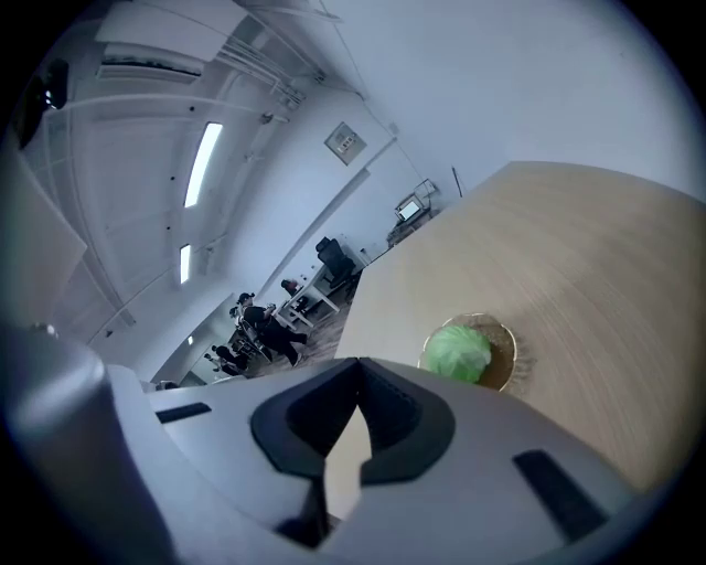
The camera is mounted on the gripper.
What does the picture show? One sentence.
A fisheye view from above a gripper shows a green, cabbage-like object on a round dish on a wooden table, with people, a desk and an office chair in the white-walled room behind.
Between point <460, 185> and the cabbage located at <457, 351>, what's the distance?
Approx. 1.87 m.
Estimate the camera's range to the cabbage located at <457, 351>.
Approx. 0.19 m.
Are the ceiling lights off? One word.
No
